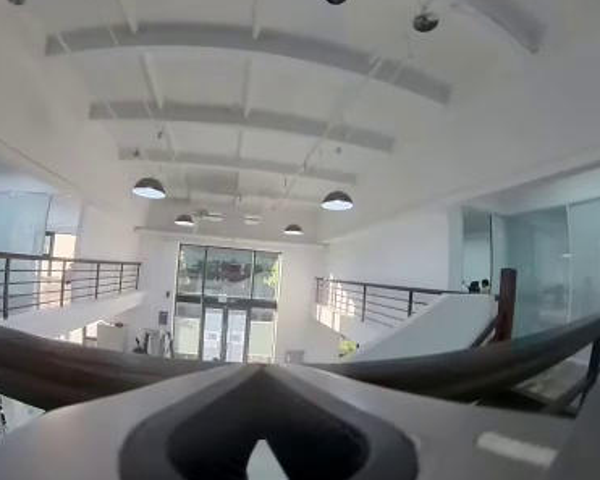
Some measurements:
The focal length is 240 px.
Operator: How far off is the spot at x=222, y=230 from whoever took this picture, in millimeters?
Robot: 5728 millimeters
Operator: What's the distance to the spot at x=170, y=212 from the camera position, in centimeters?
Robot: 556.4 centimeters
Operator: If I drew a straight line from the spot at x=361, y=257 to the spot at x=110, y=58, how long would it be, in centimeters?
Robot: 498.6 centimeters
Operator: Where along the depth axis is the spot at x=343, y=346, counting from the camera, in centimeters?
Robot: 610.0 centimeters
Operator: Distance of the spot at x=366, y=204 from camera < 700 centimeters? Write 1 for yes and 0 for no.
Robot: 1
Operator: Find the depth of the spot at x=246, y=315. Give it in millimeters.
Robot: 5820 millimeters
